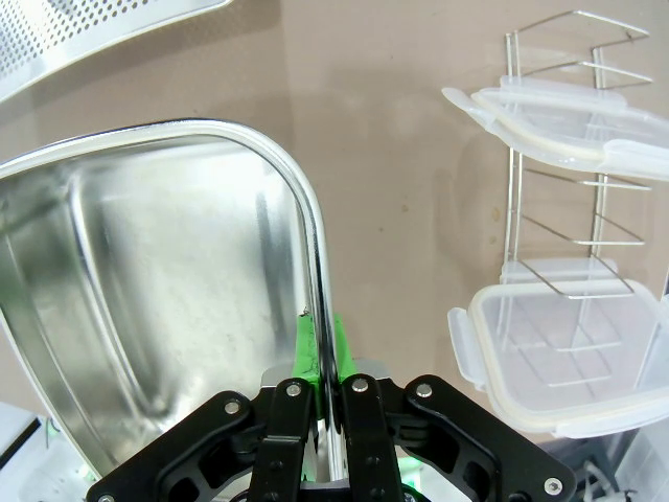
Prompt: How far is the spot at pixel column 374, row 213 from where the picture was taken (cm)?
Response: The spot at pixel column 374, row 213 sits about 31.3 cm away.

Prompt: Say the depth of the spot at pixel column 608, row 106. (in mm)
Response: Looks like 255 mm.

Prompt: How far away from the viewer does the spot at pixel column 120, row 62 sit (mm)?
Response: The depth is 281 mm.

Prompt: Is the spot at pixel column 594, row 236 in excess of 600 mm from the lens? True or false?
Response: False.

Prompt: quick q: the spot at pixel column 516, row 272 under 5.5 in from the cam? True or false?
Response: False.

